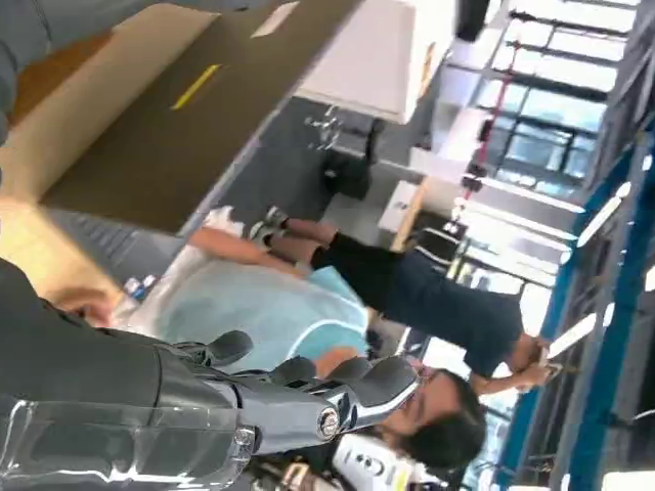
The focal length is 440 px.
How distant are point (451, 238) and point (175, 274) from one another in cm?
241.7

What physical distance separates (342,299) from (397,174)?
2165 millimetres

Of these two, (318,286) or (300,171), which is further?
(300,171)

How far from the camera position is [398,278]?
214.2 centimetres

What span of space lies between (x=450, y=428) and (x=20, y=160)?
0.806m

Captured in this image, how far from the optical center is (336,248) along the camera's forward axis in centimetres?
235.1

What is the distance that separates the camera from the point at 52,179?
45.0 centimetres

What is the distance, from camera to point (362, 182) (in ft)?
10.335

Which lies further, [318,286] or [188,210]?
[318,286]

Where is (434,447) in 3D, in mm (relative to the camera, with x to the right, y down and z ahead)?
(201, 384, 847)

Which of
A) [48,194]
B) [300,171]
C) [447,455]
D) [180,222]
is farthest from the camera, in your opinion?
[300,171]

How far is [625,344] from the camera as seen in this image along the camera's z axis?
11.972 ft

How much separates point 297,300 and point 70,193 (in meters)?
0.567

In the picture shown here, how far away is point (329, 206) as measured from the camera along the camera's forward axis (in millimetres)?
3266

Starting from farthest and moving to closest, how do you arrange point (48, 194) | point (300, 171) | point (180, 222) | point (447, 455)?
point (300, 171) > point (447, 455) > point (48, 194) > point (180, 222)

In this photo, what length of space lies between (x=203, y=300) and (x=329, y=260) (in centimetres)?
142.5

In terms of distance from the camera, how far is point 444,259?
3011mm

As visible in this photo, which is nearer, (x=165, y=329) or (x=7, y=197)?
(x=7, y=197)

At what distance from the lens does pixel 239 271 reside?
3.198 ft

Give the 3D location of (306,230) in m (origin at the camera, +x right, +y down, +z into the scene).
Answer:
(-0.124, -0.084, 2.501)

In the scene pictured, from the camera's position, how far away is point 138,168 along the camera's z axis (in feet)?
1.281

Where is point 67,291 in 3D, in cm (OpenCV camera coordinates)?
(-32.3, 5.6, 52.5)

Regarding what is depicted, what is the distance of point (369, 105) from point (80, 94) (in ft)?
1.428
